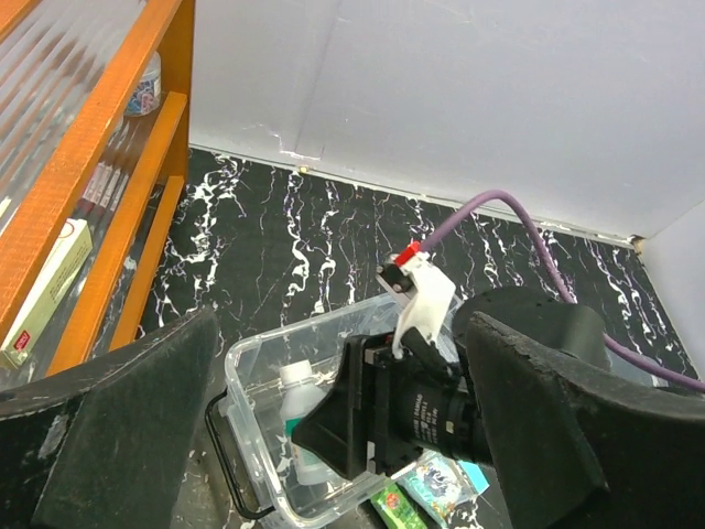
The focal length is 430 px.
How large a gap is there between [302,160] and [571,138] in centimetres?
45.4

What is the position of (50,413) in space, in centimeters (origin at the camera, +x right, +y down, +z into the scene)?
(-4.6, 2.3, 6.7)

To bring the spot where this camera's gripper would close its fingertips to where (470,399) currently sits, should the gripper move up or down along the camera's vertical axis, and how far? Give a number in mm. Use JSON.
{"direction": "down", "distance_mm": 62}

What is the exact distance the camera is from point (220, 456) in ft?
1.430

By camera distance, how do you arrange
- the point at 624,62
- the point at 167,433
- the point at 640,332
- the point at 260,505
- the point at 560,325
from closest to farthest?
the point at 167,433
the point at 560,325
the point at 260,505
the point at 624,62
the point at 640,332

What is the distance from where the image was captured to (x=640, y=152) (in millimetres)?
748

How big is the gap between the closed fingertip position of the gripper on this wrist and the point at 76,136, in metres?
0.204

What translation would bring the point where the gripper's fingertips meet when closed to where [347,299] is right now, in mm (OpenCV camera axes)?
(6, 25, 450)

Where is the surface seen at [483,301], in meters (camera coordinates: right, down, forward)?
(0.074, 0.018, 0.232)

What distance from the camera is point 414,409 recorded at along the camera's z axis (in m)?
0.284

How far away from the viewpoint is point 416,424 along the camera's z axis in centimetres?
28.3

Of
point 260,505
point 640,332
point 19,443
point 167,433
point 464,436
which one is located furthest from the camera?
point 640,332

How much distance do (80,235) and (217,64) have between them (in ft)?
1.265

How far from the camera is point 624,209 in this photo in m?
0.860

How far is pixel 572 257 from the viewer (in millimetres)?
814

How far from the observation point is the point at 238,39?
580mm

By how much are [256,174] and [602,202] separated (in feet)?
2.183

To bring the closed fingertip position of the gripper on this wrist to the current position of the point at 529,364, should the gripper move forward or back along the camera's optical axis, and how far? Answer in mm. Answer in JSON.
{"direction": "back", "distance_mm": 51}

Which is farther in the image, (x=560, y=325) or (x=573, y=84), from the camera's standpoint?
(x=573, y=84)

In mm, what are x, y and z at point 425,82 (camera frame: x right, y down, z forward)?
(120, -274, 637)

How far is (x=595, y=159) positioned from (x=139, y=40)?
0.743 meters

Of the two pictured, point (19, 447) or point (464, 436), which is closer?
point (19, 447)

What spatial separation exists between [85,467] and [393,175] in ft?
2.405

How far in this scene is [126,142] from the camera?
1.425 ft

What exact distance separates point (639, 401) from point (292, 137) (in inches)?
27.07

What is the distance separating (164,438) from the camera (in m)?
0.107

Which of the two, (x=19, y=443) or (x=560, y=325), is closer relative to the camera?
(x=19, y=443)
